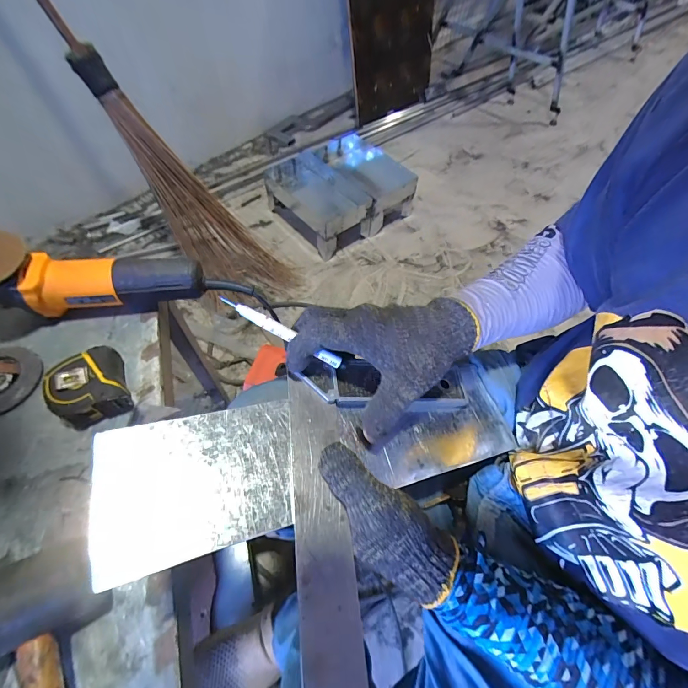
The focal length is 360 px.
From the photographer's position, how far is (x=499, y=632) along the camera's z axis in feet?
0.857

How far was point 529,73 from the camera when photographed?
7.062 feet

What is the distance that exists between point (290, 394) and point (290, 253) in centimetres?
105.8

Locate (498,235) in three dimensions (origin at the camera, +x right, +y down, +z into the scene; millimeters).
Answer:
(599, -419, 1403)

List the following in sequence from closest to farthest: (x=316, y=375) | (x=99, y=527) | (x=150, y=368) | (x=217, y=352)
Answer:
(x=99, y=527)
(x=316, y=375)
(x=150, y=368)
(x=217, y=352)

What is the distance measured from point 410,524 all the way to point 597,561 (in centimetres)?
16.2

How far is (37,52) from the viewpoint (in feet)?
3.136

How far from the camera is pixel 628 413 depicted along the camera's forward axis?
237 mm

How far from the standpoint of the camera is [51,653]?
0.931ft

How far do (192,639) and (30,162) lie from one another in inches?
57.65

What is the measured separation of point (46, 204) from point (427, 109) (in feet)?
5.857

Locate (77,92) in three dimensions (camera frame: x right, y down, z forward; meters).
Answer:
(-0.781, -0.738, 1.064)

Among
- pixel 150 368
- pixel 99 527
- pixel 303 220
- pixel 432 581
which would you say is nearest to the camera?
pixel 99 527

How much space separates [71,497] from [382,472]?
32.4 centimetres

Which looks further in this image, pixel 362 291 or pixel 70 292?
pixel 362 291

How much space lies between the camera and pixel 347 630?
247 millimetres

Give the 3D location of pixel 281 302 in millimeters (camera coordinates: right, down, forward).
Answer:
(-205, -137, 1189)

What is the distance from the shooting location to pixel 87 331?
1.574 feet

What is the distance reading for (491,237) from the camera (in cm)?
140.4

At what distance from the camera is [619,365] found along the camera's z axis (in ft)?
0.806

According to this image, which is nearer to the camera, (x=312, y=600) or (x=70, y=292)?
(x=312, y=600)

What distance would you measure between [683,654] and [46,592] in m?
0.459

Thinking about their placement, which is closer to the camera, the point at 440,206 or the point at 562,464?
the point at 562,464
